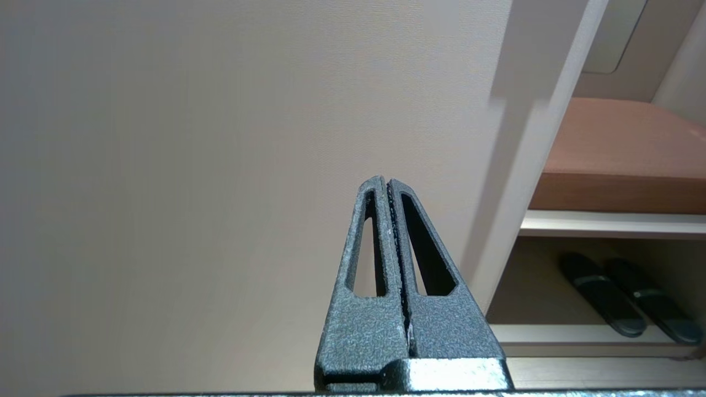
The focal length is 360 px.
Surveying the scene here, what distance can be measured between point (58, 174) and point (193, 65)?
0.751ft

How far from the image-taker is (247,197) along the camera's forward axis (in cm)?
46.8

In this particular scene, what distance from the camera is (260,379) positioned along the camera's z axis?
27.70 inches

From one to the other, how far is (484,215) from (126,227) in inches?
19.38

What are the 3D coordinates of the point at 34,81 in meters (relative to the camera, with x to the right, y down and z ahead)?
(-0.332, -0.129, 0.372)

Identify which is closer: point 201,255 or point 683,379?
point 201,255

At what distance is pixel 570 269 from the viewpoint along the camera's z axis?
1.012 m

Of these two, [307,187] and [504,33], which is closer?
[504,33]

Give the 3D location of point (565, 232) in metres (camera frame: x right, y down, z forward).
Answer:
(0.384, 0.051, 0.647)

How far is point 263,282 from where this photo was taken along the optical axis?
555 mm

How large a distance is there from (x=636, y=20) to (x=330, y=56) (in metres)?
0.990

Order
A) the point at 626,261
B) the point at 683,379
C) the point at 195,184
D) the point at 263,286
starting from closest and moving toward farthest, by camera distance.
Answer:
the point at 195,184, the point at 263,286, the point at 683,379, the point at 626,261

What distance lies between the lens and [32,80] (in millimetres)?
371

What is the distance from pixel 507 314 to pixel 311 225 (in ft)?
2.111

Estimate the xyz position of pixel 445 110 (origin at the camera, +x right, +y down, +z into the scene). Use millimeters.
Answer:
(108, -110, 419)

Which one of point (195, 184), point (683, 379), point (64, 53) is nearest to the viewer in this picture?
point (64, 53)

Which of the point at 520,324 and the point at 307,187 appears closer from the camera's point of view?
the point at 307,187

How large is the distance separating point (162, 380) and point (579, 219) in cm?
84.3

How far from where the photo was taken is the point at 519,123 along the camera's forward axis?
1.423ft

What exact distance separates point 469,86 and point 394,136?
0.101 metres

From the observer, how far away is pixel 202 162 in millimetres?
436

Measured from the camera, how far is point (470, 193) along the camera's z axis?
48.6 cm

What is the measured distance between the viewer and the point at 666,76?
96.7cm
